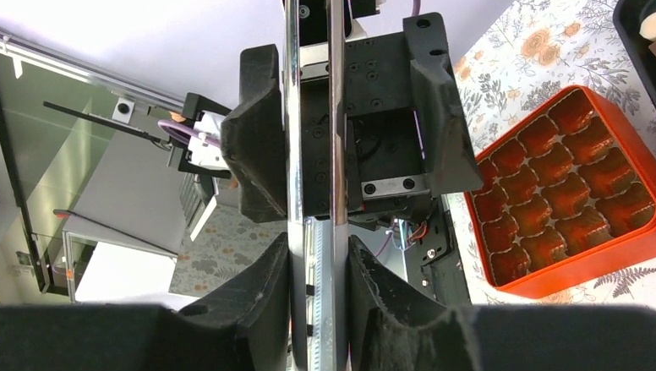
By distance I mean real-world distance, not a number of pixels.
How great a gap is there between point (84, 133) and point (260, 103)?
3.63m

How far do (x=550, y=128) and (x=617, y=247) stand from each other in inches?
6.31

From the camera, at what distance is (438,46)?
0.594 ft

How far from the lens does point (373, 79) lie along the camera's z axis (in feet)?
0.67

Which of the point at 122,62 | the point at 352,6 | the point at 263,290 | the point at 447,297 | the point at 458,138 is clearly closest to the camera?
the point at 263,290

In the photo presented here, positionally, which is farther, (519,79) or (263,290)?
(519,79)

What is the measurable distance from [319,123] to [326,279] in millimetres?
54

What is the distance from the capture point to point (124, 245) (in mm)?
2149

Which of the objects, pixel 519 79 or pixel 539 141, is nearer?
pixel 539 141

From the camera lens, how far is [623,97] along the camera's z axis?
1.330 ft

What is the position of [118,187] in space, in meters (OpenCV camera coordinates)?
(-1.310, 0.011, 2.254)

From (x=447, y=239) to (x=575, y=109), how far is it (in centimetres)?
25.6

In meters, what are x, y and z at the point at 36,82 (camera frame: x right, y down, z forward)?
(-2.195, -0.777, 2.702)

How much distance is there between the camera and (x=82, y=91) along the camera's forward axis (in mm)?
2775

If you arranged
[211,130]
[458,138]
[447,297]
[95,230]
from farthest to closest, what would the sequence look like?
[95,230] → [447,297] → [211,130] → [458,138]

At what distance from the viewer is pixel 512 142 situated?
0.46 metres

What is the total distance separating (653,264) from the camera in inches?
13.23

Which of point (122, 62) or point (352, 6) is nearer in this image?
point (352, 6)

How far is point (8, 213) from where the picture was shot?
11.674 ft

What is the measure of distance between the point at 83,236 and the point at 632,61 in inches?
97.18

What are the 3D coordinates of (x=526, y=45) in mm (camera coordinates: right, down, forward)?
(301, -213, 559)

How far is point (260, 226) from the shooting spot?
2581 millimetres

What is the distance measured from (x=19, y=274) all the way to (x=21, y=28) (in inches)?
189.91
